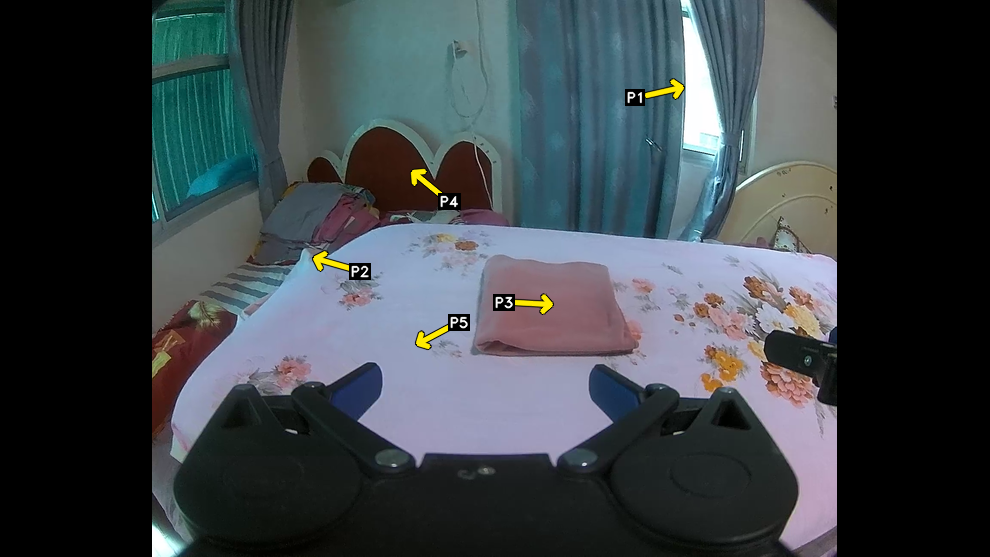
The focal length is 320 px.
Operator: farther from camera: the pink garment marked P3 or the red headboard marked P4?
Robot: the red headboard
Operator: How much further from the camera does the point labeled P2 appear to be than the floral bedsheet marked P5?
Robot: 70.3 cm
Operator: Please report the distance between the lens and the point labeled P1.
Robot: 108.4 cm
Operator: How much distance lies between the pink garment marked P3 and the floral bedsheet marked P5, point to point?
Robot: 23.1 cm
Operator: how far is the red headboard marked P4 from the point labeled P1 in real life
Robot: 155.0 cm
